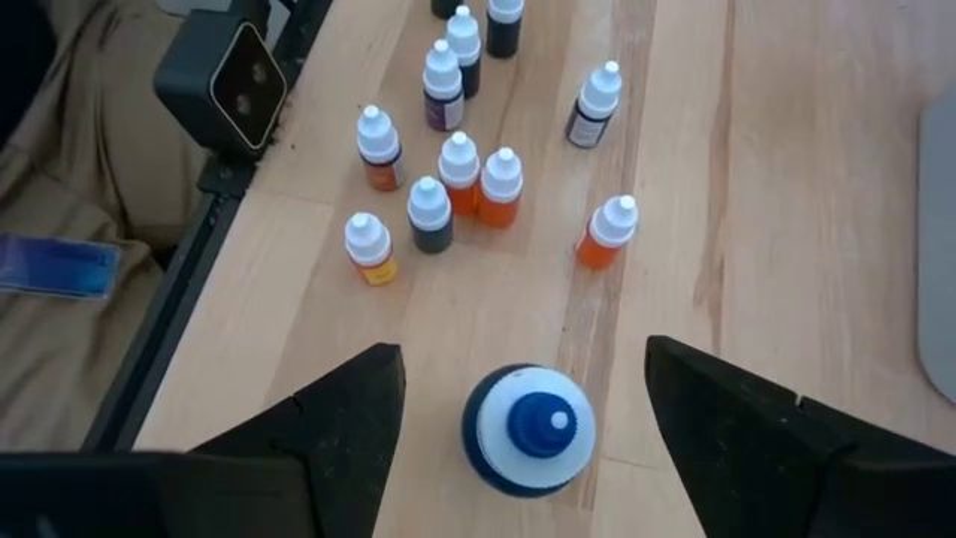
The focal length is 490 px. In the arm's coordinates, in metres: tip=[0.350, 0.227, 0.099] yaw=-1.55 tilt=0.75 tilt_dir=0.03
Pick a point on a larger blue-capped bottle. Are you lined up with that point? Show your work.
Larger blue-capped bottle: pixel (531, 429)
Where the gripper would land if lowered vertically: (524, 360)
Offset right in the picture ≈ 0.001 m
Offset up in the picture ≈ -0.016 m
Picture right, in the arm's axes = (cos(yaw), sin(yaw)) = (cos(-1.55), sin(-1.55)) = (0.021, -1.000)
Picture up, in the arm's axes = (-sin(yaw), cos(yaw)) = (1.000, 0.021)
Move = offset right × picture right + offset up × picture up = 0.001 × (0.021, -1.000) + (-0.016) × (1.000, 0.021) = (-0.016, -0.001) m
New position = tip + move = (0.350, 0.227) + (-0.016, -0.001) = (0.334, 0.226) m
Length of the move = √((-0.016)² + (-0.001)²) = 0.016 m
Lined up (within 0.02 m)? 0.016 < 0.02, so yes
